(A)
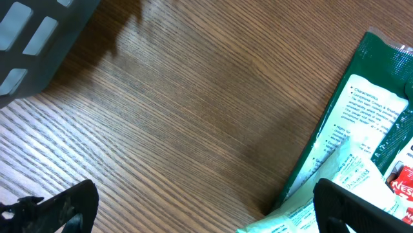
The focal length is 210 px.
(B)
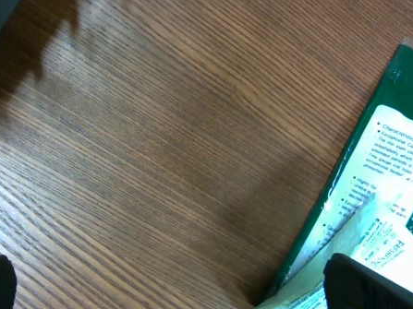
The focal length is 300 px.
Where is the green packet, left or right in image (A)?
right

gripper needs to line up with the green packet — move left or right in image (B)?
right

